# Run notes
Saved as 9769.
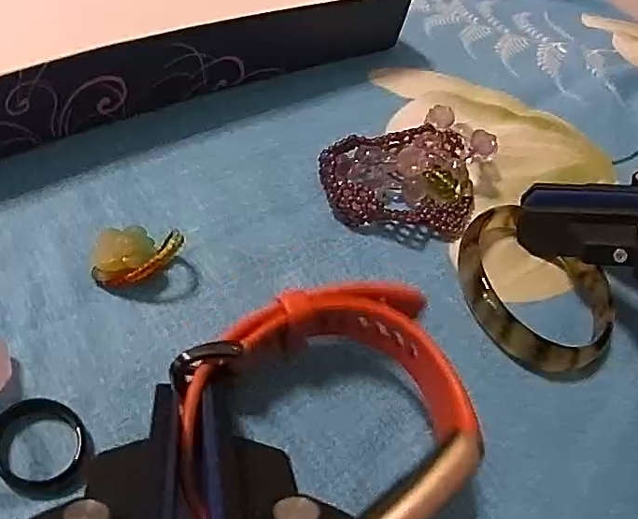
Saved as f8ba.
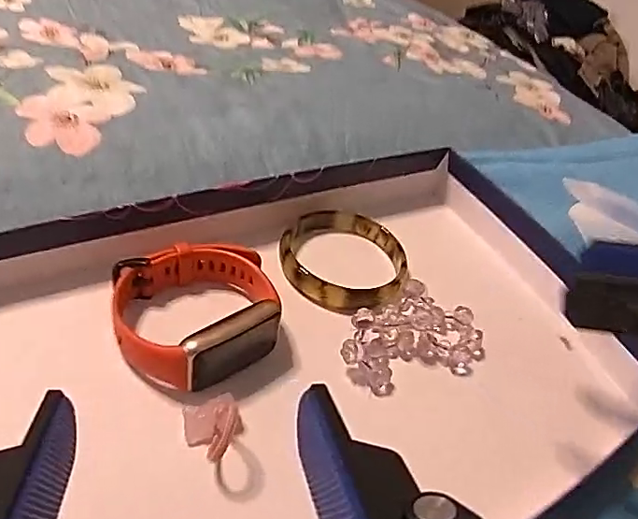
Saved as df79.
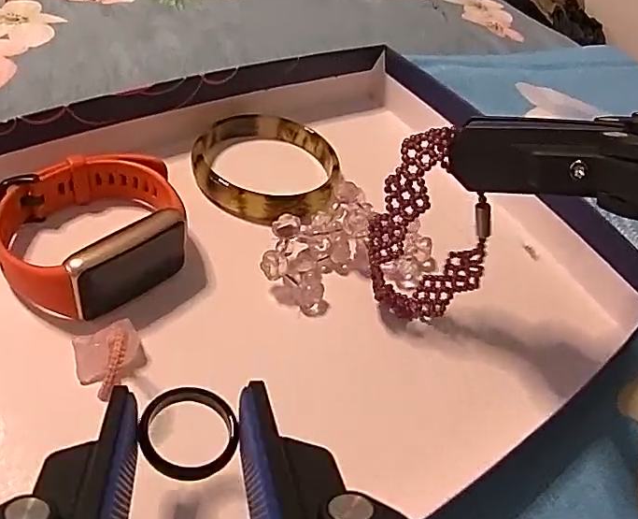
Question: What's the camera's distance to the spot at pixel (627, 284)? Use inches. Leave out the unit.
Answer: 8.5

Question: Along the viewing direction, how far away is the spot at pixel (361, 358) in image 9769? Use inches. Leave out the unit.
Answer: 6.0

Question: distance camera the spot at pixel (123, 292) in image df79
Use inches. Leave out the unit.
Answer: 6.8

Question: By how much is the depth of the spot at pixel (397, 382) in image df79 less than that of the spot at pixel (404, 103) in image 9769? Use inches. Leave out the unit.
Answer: 2.1

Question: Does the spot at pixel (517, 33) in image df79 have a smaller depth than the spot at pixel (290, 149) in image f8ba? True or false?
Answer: False

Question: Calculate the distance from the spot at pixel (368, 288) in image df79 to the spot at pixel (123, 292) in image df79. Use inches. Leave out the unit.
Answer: 3.4

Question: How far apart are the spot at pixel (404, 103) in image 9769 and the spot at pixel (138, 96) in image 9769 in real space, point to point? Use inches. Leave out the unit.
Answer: 4.4

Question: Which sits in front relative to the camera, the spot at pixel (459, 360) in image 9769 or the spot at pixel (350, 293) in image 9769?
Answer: spot at pixel (350, 293) in image 9769

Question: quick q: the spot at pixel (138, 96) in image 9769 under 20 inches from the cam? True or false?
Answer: True

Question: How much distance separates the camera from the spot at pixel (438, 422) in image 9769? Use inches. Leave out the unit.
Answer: 5.3

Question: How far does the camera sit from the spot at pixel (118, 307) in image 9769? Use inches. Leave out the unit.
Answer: 5.5

